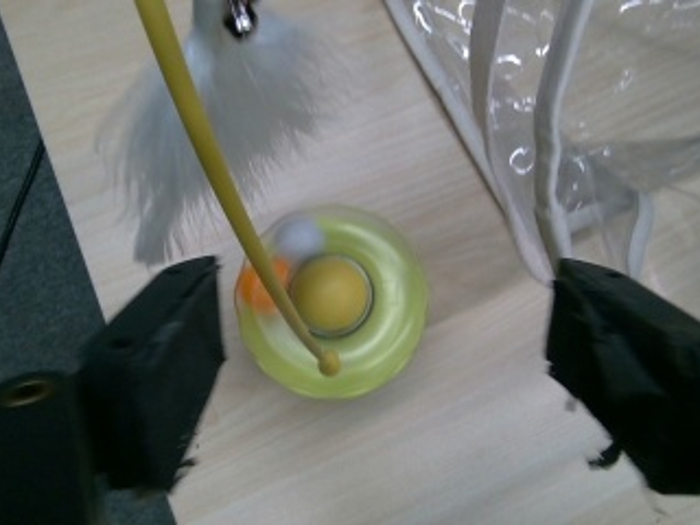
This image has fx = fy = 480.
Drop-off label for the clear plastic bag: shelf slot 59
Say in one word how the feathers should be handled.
Gently
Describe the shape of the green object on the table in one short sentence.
It is round.
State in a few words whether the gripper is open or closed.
It is open.
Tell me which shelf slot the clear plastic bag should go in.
Shelf slot 59
Please tell me the depth of the spot at pixel (539, 416) as seen from the camera. Answer in centimeters. Reply in plain English.
Approximately 26.1 centimetres.
